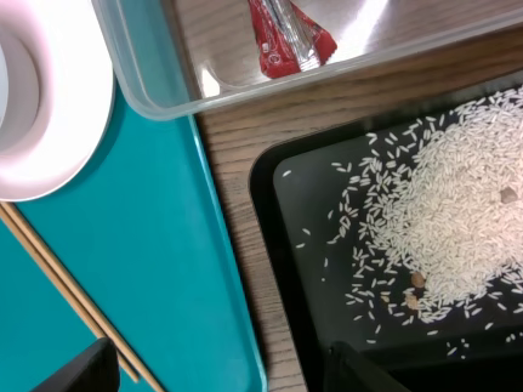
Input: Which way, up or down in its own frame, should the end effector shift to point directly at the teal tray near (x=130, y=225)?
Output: down
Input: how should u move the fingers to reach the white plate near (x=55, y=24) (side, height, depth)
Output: 12.4 cm left, 8.0 cm up, 25.2 cm forward
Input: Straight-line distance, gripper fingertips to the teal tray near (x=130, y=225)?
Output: 22.9 cm
